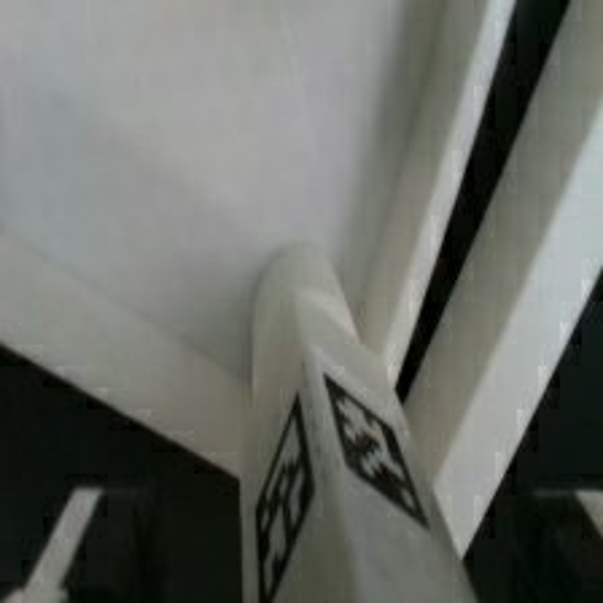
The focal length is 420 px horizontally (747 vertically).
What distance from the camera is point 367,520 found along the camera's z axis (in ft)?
0.223

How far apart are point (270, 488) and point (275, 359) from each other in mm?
21

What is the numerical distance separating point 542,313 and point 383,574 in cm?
9.4

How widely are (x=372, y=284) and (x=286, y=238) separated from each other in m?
0.031

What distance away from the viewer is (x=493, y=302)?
5.44 inches

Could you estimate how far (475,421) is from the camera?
0.137 metres

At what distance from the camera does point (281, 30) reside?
130 mm

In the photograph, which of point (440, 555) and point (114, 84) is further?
point (114, 84)

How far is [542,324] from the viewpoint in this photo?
0.132m

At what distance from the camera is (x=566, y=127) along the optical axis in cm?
12.9

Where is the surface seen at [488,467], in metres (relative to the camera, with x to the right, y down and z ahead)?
(0.060, 0.032, 0.140)

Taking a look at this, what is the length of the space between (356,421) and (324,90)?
0.232ft

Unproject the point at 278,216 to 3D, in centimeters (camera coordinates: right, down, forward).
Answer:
(-0.9, -1.5, 14.1)

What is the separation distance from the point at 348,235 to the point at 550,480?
4.28 inches

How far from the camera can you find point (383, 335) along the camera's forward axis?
0.129 meters

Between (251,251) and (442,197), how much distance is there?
62 mm

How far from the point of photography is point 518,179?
0.464 ft

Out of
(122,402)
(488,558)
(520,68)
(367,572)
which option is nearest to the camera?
(367,572)

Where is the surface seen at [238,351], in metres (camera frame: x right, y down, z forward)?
(-0.024, 0.011, 0.149)

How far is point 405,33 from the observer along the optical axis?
0.134 metres

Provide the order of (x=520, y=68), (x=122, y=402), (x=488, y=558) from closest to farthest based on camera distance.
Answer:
1. (x=122, y=402)
2. (x=520, y=68)
3. (x=488, y=558)

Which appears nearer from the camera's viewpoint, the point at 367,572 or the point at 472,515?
the point at 367,572

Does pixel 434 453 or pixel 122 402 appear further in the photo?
pixel 434 453
